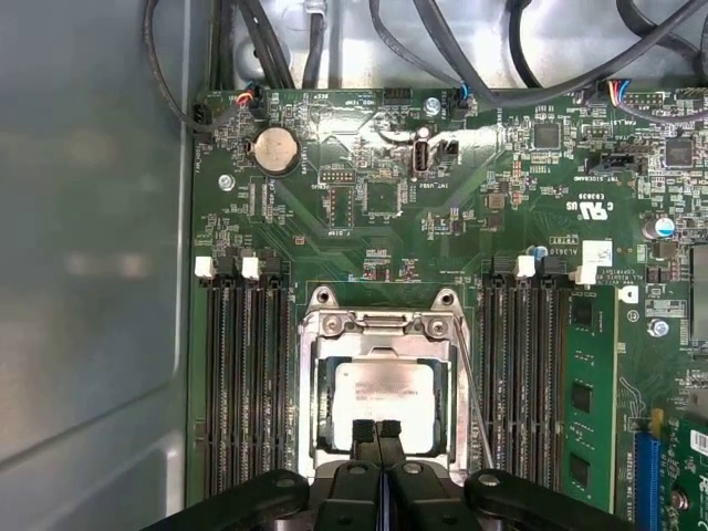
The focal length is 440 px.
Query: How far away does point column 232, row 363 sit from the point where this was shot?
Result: Estimated at 0.198 m.
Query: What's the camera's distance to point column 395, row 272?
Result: 0.199 m from the camera.
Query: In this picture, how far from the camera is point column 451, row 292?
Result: 0.196 m, roughly.
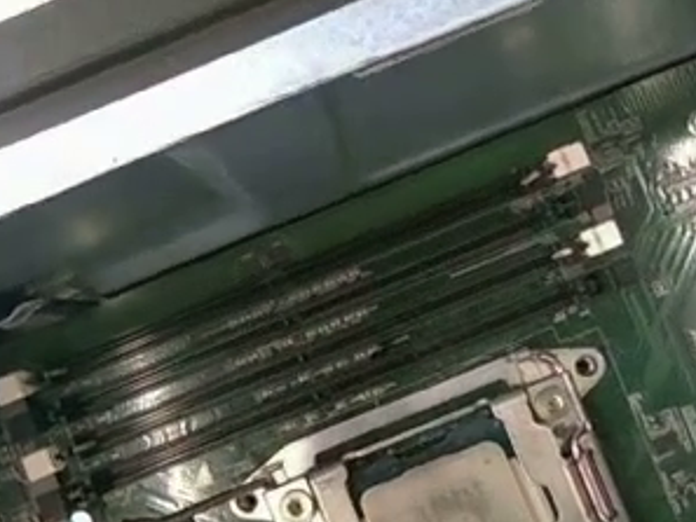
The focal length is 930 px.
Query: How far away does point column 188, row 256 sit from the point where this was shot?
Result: Estimated at 0.238 m.
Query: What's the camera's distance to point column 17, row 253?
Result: 0.177 m from the camera.
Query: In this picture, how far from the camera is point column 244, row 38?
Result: 0.095 m, roughly.
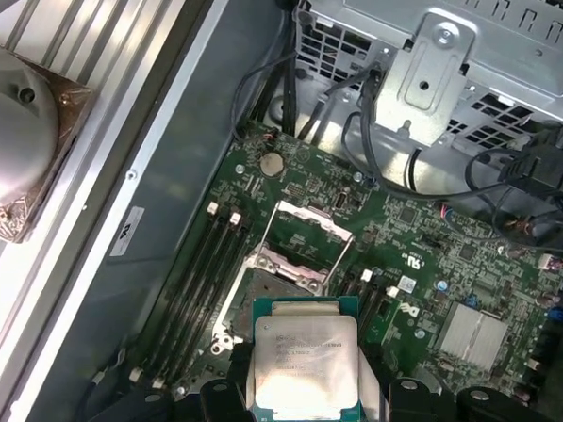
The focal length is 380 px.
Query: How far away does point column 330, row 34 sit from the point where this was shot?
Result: Estimated at 0.266 m.
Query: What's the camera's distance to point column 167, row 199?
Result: 0.246 m from the camera.
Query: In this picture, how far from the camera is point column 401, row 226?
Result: 0.315 m, roughly.
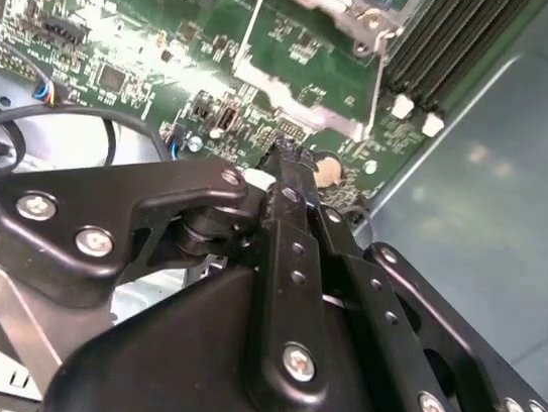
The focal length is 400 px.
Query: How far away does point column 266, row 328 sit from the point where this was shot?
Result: Estimated at 0.067 m.
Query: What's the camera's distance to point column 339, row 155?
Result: 0.228 m from the camera.
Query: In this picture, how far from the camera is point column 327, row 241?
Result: 0.115 m, roughly.
